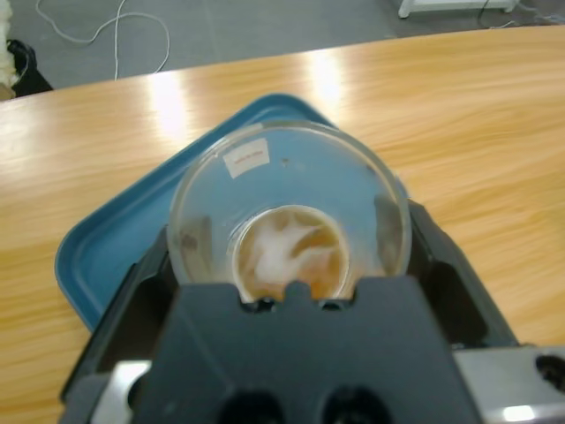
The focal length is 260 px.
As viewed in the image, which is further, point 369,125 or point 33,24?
point 33,24

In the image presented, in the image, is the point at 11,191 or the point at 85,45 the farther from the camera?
the point at 85,45

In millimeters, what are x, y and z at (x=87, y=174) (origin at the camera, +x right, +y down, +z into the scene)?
(-167, -45, 217)

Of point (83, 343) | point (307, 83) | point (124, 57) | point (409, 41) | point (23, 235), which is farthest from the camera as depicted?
point (124, 57)

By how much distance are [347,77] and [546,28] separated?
292mm

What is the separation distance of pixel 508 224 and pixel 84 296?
334 millimetres

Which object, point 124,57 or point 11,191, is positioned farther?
point 124,57

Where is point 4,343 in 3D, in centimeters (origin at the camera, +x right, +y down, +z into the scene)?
(-19.7, 7.9, 17.3)

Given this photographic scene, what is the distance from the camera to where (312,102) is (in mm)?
252

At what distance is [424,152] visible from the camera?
0.239 meters

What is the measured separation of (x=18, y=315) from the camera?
0.179 metres

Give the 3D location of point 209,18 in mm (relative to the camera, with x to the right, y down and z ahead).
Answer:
(-415, -1106, 1370)

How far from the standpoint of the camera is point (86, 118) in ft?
0.770

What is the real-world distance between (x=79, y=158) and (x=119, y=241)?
8.8 cm

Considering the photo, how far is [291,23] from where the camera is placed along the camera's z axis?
54.58 inches

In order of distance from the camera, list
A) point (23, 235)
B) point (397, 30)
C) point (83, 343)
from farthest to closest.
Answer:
point (397, 30)
point (23, 235)
point (83, 343)

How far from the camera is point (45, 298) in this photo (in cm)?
18.5

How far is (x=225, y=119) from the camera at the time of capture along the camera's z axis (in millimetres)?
240

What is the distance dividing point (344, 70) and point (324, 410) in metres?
0.300

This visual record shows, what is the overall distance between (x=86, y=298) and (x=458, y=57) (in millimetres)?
414

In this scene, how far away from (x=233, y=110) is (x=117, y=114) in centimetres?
10.5

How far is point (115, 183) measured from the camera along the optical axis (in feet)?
0.707

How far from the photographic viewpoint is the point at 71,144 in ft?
0.739
